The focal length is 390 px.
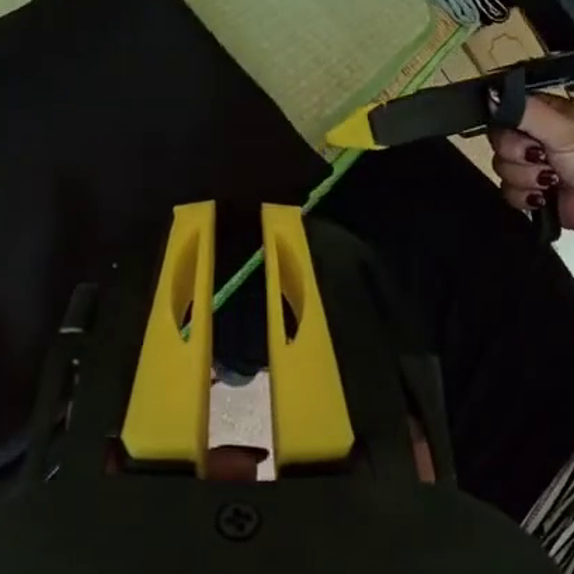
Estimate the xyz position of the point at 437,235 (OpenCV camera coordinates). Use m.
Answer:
(0.147, -0.047, 0.372)

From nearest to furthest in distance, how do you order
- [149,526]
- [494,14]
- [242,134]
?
[149,526]
[242,134]
[494,14]

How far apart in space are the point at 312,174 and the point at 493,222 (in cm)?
20.1

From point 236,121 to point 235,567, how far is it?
0.295 metres

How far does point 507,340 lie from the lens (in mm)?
340

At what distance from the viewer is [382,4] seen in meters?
0.452

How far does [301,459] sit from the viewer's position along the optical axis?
6.8cm

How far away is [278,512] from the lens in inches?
2.15

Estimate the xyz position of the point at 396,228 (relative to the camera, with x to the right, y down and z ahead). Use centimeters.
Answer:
(10.6, -5.5, 37.4)

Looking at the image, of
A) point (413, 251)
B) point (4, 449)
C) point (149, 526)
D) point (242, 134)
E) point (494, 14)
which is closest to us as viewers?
point (149, 526)

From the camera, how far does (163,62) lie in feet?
0.841

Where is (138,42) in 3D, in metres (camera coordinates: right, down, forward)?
(-0.110, -0.182, 0.245)

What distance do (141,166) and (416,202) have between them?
0.872 feet

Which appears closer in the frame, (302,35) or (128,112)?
(128,112)

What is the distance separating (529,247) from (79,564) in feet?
1.409

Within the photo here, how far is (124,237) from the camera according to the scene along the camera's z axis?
0.816 feet

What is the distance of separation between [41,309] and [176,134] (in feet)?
0.510

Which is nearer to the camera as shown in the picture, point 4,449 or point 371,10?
point 4,449

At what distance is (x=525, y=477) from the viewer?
0.287 metres

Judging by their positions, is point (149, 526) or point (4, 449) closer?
point (149, 526)

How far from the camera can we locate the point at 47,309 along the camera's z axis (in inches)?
8.86

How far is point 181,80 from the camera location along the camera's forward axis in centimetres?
26.5

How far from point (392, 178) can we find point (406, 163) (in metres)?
0.028
